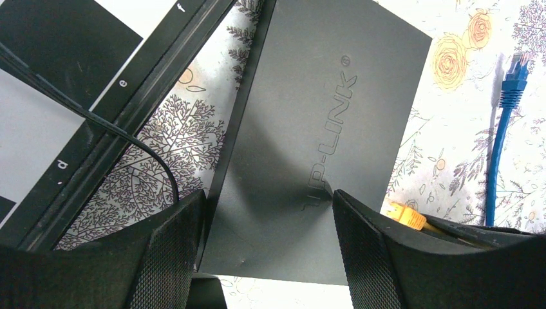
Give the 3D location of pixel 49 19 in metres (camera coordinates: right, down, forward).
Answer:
(-0.073, -0.045, 0.089)

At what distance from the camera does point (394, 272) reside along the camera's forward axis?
0.075 m

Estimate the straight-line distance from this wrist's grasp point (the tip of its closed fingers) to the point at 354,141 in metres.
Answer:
0.054

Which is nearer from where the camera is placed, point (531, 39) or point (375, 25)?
point (375, 25)

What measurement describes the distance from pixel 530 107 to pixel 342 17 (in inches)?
9.00

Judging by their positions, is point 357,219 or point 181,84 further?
point 181,84

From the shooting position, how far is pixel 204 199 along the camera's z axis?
145 mm

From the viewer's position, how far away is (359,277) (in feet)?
0.344

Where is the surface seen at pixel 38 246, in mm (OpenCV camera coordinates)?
(-84, 32, 98)

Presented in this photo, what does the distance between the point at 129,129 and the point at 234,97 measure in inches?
2.46

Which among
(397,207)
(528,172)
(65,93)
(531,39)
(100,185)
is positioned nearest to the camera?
(65,93)

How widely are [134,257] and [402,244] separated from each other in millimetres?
71

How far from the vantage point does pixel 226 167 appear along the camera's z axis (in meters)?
0.131

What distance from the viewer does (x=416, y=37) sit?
0.160 metres

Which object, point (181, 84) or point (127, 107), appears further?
point (181, 84)

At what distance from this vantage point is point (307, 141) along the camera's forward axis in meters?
0.144

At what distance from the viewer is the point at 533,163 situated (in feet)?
0.866

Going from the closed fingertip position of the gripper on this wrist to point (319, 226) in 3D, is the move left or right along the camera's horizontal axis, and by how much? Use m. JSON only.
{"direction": "right", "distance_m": 0.027}

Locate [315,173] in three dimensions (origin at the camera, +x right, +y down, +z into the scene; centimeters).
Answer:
(2.2, 0.9, 14.8)

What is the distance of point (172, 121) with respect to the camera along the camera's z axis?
5.59 inches

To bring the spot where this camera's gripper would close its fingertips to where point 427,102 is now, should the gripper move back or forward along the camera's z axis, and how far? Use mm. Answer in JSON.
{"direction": "forward", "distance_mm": 55}

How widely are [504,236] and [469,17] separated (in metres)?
0.160

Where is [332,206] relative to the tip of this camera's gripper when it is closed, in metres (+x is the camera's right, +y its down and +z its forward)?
(0.034, 0.009, 0.004)

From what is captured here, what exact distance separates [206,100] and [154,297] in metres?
0.096

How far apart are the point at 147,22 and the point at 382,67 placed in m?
0.120

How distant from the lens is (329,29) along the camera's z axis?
14.0 cm

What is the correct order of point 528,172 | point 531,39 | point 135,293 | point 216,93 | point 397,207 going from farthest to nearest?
point 528,172 → point 531,39 → point 397,207 → point 216,93 → point 135,293
